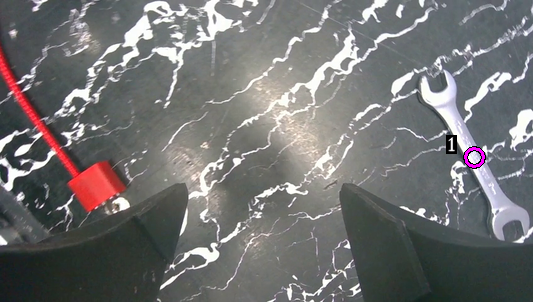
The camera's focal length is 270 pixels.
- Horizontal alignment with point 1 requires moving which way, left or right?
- right
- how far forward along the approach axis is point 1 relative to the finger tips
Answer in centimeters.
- 7.8 centimetres
